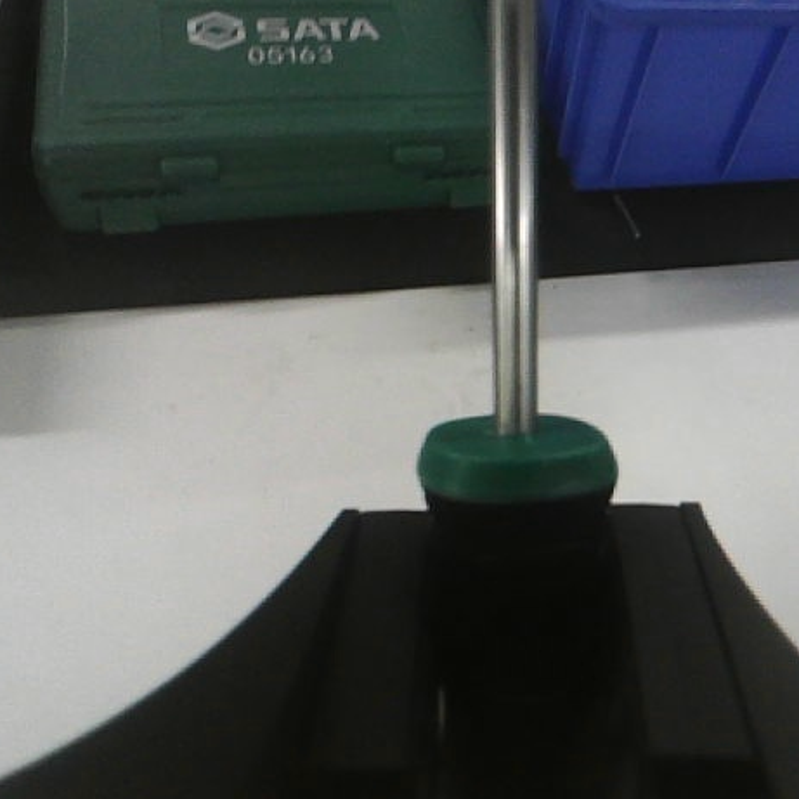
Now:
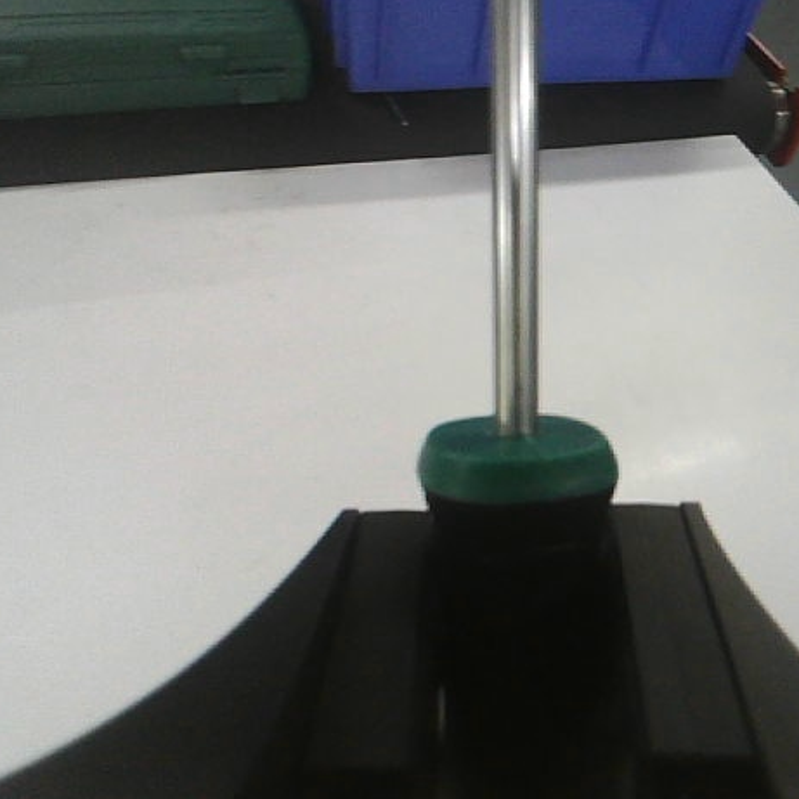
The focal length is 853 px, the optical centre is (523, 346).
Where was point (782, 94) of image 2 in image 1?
out of view
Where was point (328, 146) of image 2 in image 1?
[542, 255]
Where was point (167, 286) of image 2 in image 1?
[371, 459]
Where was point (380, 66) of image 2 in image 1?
[613, 162]
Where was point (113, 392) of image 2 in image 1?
hidden
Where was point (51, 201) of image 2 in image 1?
[230, 326]
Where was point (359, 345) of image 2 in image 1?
hidden
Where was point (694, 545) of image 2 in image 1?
on the gripper
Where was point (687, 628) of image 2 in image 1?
on the gripper
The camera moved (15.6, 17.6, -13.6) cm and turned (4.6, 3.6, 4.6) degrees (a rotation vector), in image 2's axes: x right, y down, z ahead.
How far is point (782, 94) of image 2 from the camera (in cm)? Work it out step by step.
Same point in image 1: out of view, so can't triangulate
Depth ≈ 99.9 cm
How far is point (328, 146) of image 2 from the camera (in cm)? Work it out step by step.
Same point in image 1: (542, 255)
Lens distortion: small
With the camera's turn undone = (542, 255) rotated by (-4.6, -3.6, -4.6) degrees = (484, 325)
Shift in y = 325 − 146 = 179 px
Pixels from centre = 325 − 346 = -21 px
Depth = (focal length × move down − pixels from centre × move ahead) / shift = (853 × 17.6 − (-21) × (-13.6)) / 179 = (15012.8 − 285.6) / 179 = 14727.2 / 179 = 82.3 cm
